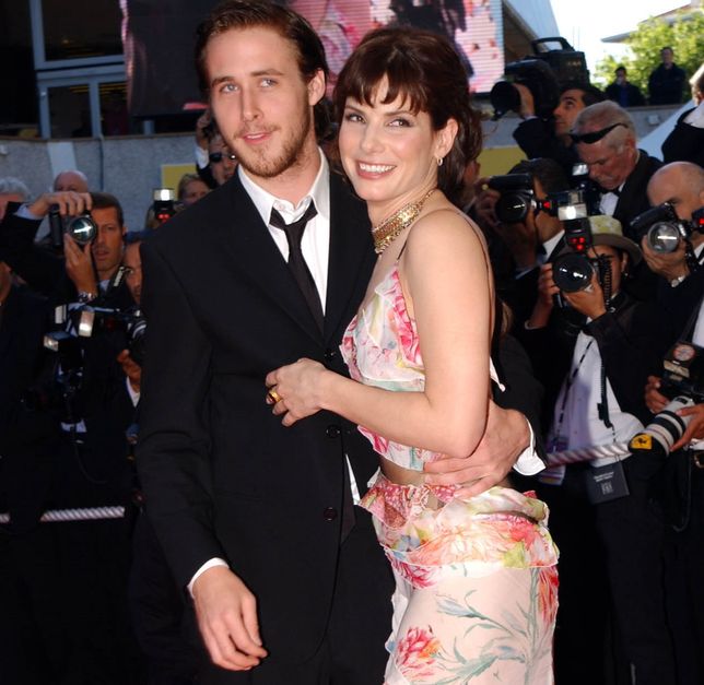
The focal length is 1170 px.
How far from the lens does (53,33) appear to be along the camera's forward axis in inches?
799

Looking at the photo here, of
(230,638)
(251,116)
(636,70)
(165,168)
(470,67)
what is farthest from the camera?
(636,70)

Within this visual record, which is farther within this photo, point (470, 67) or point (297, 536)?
point (470, 67)

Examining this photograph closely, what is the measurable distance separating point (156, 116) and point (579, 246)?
11.8 m

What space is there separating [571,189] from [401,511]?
2879mm

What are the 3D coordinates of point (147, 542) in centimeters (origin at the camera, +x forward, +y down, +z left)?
(485, 83, 85)

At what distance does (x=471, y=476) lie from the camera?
244 centimetres

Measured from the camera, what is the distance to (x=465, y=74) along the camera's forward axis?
2.70 metres

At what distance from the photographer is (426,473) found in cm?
248

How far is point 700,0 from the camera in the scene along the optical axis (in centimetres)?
2425

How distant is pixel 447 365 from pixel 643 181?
3.75 meters

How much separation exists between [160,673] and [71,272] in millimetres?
1828

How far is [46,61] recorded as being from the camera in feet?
65.5

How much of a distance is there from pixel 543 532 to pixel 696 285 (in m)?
2.54

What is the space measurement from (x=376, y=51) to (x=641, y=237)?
2.57 metres

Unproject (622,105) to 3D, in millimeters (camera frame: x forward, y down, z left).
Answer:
(14227, -2880, -3285)

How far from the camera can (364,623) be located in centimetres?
270

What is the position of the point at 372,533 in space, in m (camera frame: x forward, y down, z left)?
(2.76, 0.45, -0.05)

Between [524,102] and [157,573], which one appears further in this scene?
[524,102]

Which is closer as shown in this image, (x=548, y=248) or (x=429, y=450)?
(x=429, y=450)

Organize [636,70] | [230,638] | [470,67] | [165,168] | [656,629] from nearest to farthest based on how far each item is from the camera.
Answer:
[230,638] < [656,629] < [165,168] < [470,67] < [636,70]

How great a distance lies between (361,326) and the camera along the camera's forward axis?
2.52m

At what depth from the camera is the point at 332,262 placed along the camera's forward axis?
277 cm
